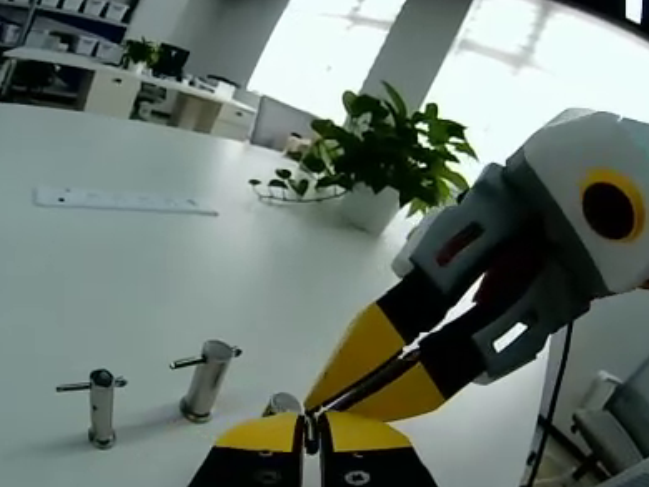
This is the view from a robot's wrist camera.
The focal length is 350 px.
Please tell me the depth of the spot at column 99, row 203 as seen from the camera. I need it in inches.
16.0 inches
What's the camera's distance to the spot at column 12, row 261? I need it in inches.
9.3 inches
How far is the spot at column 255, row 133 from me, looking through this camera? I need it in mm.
1633 millimeters
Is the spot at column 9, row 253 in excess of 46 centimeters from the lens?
nope
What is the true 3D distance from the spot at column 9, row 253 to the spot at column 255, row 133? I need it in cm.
149.3 centimeters
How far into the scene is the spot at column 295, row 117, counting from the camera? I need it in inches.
71.6 inches
